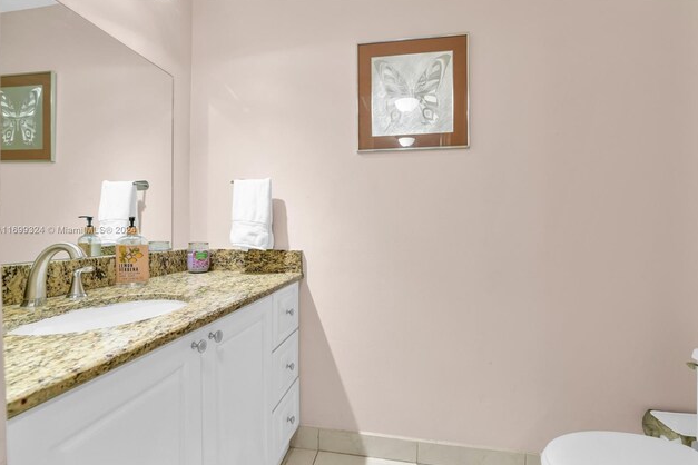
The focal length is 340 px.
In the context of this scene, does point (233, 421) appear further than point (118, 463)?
Yes

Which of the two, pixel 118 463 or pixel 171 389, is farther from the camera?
pixel 171 389

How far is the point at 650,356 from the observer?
1421 millimetres

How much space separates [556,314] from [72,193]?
6.34ft

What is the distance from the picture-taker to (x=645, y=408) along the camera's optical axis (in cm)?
143

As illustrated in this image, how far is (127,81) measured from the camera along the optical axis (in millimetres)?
1421

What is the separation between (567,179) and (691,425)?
1038mm

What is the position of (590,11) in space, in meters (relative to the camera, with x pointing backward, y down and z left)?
(-1.44, -0.93, -1.02)

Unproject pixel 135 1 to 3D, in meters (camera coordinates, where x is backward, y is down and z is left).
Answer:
(-1.46, -0.99, 0.91)

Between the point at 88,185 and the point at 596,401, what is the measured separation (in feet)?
7.19

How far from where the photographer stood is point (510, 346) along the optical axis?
1521 mm

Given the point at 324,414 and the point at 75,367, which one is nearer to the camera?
the point at 75,367

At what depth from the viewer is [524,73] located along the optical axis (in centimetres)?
149

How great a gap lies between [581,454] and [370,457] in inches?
37.5

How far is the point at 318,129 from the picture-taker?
166 cm

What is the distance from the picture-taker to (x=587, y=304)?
146 cm

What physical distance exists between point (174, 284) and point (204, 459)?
26.3 inches

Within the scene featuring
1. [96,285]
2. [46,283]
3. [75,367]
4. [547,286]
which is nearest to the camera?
[75,367]

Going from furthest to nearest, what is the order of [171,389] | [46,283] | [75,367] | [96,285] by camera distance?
[96,285] > [46,283] > [171,389] > [75,367]

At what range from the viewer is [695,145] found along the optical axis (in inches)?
54.1

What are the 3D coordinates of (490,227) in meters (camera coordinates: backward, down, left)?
(-1.52, -0.02, -0.63)

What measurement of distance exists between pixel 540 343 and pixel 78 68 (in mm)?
2105

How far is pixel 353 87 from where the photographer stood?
1.63m
